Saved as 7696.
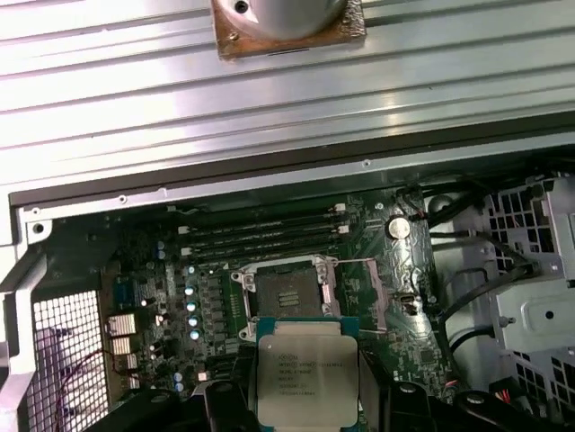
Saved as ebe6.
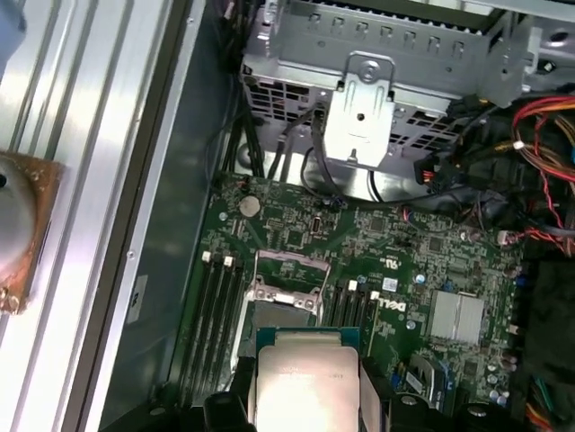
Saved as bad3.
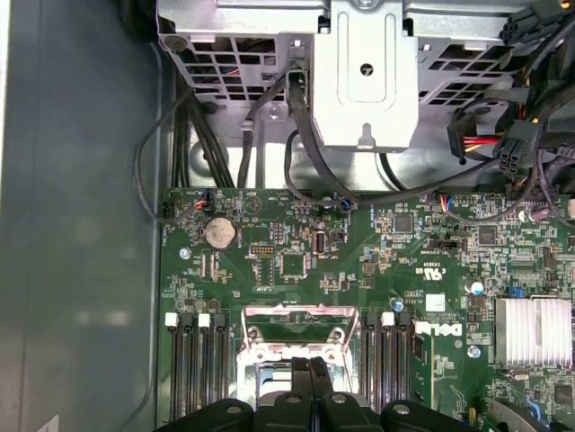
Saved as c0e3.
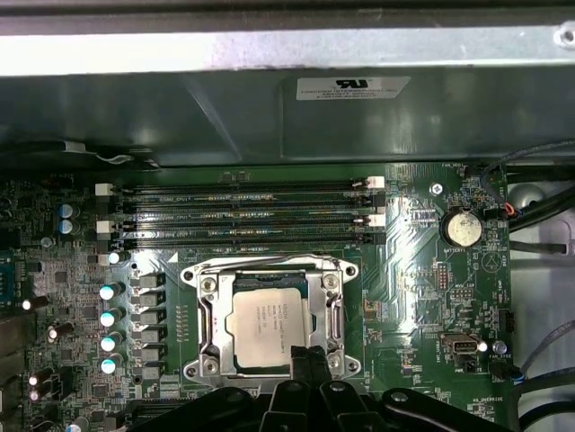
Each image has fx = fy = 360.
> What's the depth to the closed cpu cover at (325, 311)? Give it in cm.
20.1 cm.
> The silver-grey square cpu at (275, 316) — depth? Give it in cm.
19.9 cm.
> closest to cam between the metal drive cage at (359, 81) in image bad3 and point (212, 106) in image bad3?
The metal drive cage at (359, 81) in image bad3.
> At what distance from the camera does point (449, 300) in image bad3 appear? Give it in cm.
23.9 cm.
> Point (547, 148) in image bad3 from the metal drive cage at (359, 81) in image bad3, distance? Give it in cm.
12.5 cm.
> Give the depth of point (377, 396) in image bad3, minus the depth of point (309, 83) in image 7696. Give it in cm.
-14.1 cm.
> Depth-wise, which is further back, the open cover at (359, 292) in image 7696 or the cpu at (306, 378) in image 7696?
The open cover.
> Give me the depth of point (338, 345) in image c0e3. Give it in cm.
20.2 cm.
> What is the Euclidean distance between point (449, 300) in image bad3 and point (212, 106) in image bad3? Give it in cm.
21.3 cm.
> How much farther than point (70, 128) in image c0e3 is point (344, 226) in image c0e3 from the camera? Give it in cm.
6.8 cm.
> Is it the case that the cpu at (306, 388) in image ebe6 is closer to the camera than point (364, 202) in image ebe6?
Yes.
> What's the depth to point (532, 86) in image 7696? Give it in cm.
36.9 cm.
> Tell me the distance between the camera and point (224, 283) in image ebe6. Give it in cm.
33.4 cm.
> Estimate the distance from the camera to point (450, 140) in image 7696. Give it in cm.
19.6 cm.
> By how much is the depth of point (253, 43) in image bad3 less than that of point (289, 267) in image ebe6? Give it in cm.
16.3 cm.
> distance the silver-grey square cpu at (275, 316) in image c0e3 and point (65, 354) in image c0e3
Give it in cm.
12.5 cm.
